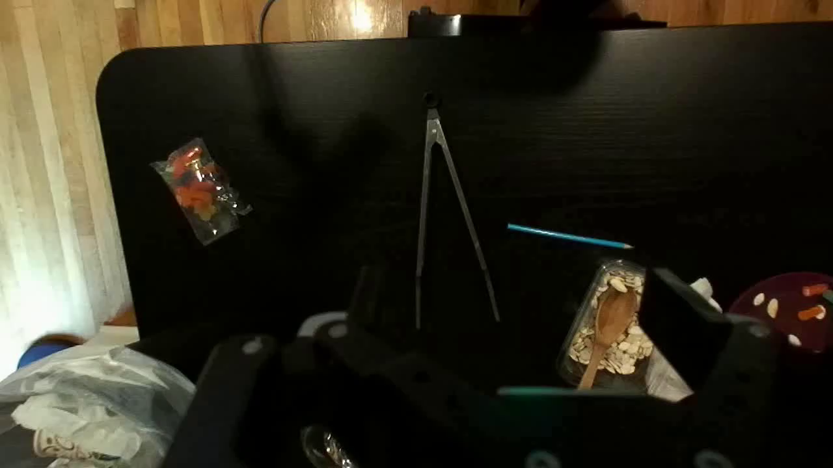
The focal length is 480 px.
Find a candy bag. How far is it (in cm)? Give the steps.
Position in the image: (198, 188)
Edges: (177, 148), (230, 232)
Size in pixels = √((230 − 177)² + (232 − 148)²) = 99 px
Real size ≈ 14.0 cm
Distance from the camera = focal length × real size / size in pixels = 480 × 14.0 / 99 = 67.9 cm
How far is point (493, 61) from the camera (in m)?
0.608
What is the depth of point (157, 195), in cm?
70.5
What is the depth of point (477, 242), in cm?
66.1
